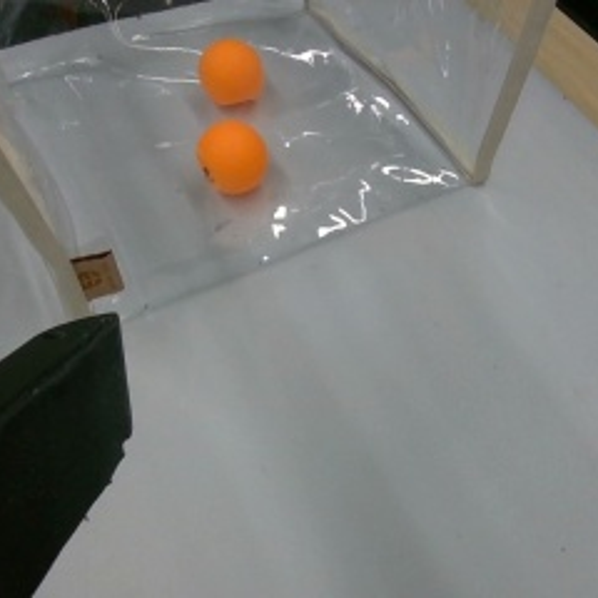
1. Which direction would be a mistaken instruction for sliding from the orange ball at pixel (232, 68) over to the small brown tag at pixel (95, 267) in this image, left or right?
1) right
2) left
1) right
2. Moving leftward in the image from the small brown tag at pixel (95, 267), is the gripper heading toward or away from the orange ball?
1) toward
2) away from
2) away from
